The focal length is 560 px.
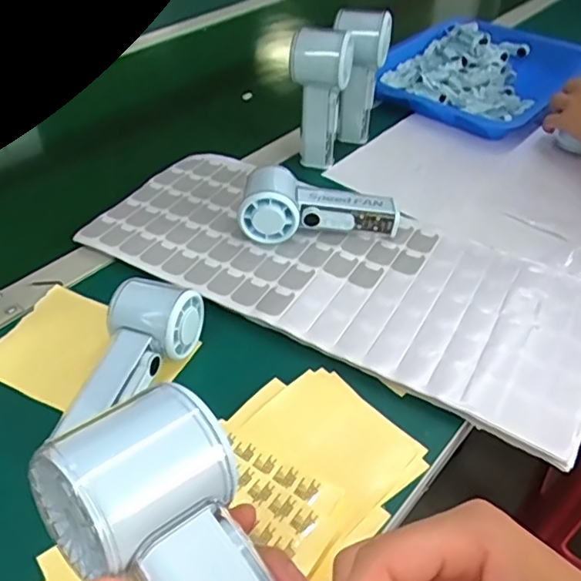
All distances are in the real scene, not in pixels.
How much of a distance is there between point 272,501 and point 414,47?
0.849 meters

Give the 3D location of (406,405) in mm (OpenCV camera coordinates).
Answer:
(89, 89, 433)

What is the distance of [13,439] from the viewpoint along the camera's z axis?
0.409 m

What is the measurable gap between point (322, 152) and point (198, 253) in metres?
0.221

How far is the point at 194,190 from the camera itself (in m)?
0.628

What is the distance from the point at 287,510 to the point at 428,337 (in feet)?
0.612

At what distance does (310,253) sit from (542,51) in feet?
2.169

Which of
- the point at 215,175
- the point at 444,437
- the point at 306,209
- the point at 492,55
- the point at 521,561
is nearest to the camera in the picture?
the point at 521,561

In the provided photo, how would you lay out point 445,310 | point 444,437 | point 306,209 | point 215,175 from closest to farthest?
point 444,437, point 445,310, point 306,209, point 215,175

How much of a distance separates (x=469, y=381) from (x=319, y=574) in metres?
0.182

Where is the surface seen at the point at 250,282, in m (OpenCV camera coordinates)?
(-0.037, -0.007, 0.516)

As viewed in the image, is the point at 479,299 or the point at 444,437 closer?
the point at 444,437

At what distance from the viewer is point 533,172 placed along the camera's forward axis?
2.201 ft

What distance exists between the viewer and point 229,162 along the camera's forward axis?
2.212 ft

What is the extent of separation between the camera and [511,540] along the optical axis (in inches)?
7.91

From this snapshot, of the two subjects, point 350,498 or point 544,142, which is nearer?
point 350,498

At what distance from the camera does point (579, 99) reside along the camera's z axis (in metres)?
0.655

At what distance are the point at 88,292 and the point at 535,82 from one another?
68.7 cm

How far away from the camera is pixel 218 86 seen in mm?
1005

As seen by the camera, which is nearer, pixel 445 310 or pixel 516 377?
pixel 516 377

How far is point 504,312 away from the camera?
486mm

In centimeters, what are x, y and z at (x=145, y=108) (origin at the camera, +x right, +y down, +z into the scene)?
(-27.9, -35.0, 108.3)

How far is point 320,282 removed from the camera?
1.676 ft
